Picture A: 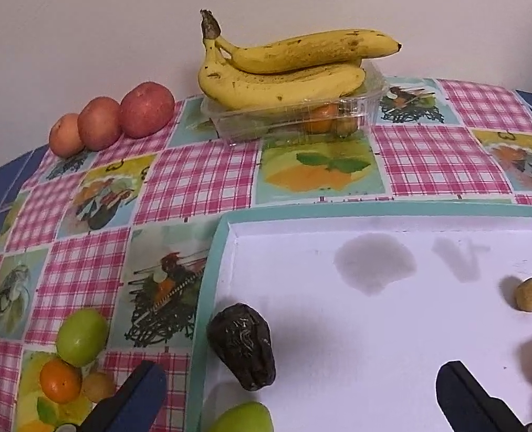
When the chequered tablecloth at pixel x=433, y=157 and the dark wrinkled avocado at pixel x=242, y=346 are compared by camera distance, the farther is the chequered tablecloth.
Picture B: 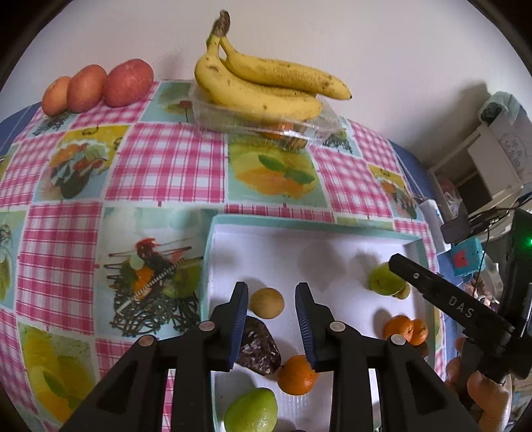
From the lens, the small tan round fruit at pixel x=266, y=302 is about 14.7 cm away.
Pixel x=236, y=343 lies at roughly 7.6 cm from the camera.
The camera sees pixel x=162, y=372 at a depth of 5.8 cm.
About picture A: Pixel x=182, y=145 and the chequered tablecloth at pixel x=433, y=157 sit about 28.2 cm from each other.
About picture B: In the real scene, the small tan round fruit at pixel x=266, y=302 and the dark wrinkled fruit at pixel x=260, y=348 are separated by 3.5 cm, point to point.
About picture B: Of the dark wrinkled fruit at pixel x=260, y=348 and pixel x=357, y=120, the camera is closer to the dark wrinkled fruit at pixel x=260, y=348.
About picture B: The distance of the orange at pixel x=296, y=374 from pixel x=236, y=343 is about 8.1 cm.
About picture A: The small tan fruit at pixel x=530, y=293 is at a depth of 16.2 cm.
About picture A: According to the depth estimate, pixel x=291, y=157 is 31.7 cm from the camera.
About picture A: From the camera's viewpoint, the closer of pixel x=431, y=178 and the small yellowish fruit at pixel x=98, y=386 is the small yellowish fruit at pixel x=98, y=386.
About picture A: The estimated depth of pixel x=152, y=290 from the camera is 25.3 cm.
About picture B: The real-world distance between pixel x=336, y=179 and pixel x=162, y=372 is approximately 26.8 cm.
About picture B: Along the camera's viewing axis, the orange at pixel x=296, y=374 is 12.2 cm out.
